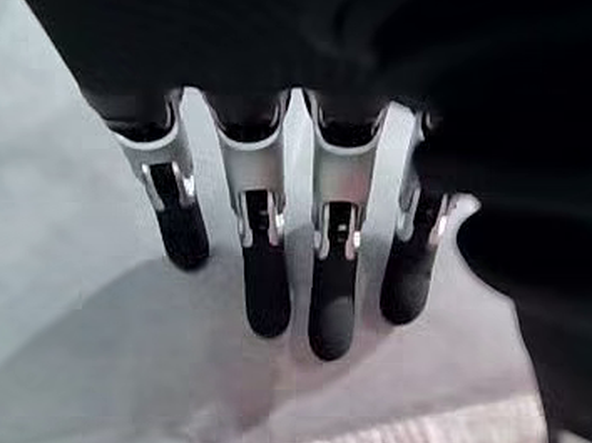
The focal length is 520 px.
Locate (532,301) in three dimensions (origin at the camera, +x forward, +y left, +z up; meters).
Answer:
(0.074, -0.034, -0.012)

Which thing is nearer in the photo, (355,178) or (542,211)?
(542,211)

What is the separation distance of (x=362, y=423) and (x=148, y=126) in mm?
147

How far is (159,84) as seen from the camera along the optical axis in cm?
9.3

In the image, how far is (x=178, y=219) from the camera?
0.172 meters

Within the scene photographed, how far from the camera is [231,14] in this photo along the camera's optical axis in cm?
7.4

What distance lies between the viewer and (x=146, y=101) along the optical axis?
4.29 inches

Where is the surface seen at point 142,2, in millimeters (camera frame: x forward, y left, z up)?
(74, 20, 28)

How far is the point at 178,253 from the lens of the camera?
193 millimetres

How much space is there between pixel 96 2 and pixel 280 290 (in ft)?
0.422

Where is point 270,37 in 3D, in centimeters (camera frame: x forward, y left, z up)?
(7.7, 0.3, 2.4)

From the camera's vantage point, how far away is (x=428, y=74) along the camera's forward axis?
0.225ft

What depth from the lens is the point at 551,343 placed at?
7.6cm

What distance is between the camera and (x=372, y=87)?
80 millimetres

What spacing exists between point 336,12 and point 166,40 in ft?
0.093

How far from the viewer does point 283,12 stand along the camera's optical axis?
0.071 meters

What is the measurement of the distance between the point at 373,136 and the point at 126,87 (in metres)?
0.059

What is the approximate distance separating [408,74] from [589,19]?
0.022m

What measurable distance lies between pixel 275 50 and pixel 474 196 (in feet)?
0.114
